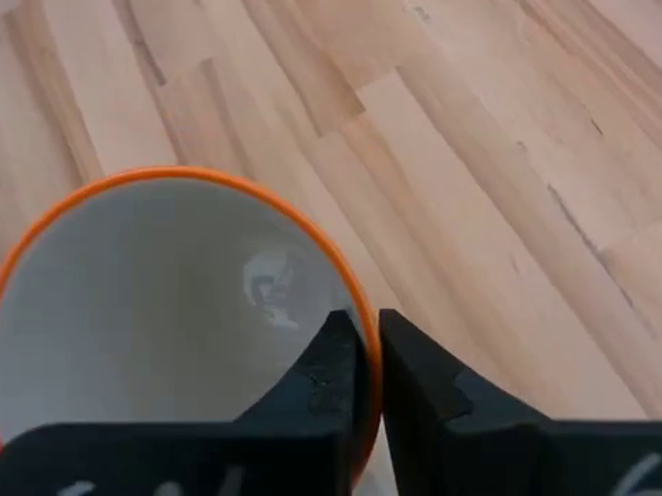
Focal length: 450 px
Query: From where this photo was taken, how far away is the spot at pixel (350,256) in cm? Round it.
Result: roughly 20cm
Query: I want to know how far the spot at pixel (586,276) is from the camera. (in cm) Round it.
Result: roughly 18cm
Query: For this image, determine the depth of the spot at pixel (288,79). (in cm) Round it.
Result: roughly 23cm
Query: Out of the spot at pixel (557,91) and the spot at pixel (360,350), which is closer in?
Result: the spot at pixel (360,350)
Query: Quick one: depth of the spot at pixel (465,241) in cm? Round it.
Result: roughly 19cm
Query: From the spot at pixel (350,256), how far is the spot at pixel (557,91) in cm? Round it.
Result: roughly 12cm
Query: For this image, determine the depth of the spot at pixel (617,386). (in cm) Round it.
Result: roughly 17cm
